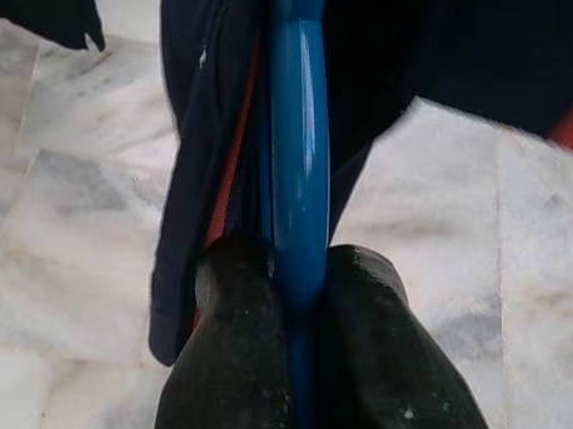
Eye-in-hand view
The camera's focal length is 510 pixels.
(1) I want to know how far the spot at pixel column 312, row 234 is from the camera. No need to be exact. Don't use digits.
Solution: three inches
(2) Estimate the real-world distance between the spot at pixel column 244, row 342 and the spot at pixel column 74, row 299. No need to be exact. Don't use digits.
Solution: thirty-two inches
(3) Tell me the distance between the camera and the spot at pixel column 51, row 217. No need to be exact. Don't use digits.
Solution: thirty-four inches
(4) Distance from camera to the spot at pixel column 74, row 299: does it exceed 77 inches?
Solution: no
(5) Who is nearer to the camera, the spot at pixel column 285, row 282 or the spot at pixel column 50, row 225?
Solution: the spot at pixel column 285, row 282
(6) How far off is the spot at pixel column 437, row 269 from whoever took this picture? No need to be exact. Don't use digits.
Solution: thirty-seven inches
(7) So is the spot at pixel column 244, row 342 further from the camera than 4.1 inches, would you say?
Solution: no
